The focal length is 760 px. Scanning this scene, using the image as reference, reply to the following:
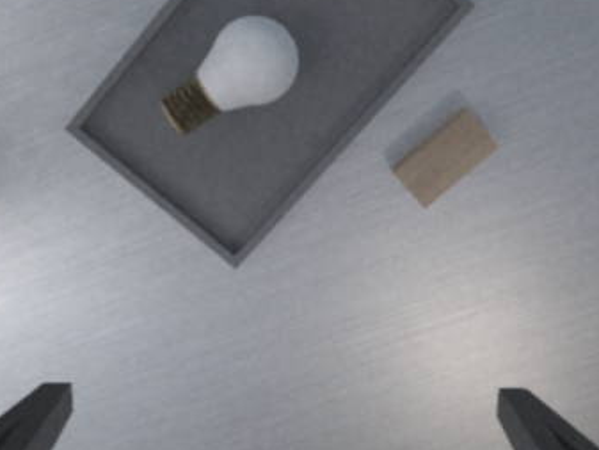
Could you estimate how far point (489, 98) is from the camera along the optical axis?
443 millimetres

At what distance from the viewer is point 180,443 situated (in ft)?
1.649

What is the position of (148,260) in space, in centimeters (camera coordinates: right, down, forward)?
(-9.4, 2.2, 46.7)

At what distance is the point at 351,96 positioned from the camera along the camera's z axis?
438 millimetres

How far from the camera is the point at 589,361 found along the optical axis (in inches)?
19.31

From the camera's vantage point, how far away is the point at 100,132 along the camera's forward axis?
442 millimetres

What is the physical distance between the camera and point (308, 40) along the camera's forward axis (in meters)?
0.429

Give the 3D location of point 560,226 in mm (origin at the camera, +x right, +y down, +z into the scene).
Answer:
(160, 1, 465)

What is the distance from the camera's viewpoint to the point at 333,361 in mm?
488

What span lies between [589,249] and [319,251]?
0.167 metres

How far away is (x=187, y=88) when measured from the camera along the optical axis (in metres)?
0.405
